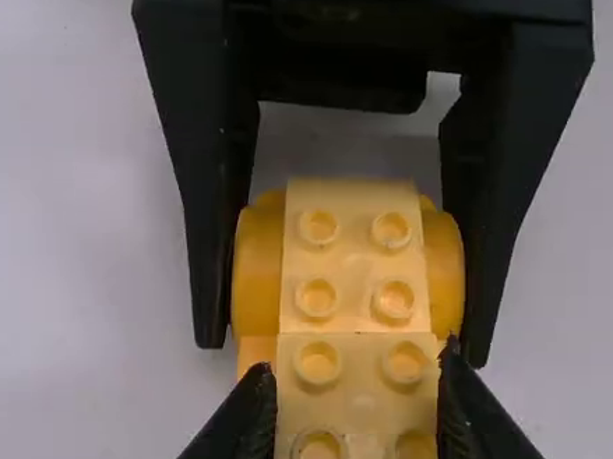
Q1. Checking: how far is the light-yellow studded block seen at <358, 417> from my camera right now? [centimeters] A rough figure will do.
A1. 10 centimeters

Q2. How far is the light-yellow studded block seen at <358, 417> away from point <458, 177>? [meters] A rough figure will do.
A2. 0.07 meters

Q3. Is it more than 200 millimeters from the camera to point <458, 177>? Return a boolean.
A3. false

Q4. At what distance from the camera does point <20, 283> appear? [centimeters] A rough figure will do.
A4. 16 centimeters

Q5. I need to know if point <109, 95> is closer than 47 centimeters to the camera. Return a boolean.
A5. true

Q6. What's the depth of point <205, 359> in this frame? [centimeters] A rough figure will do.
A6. 15 centimeters

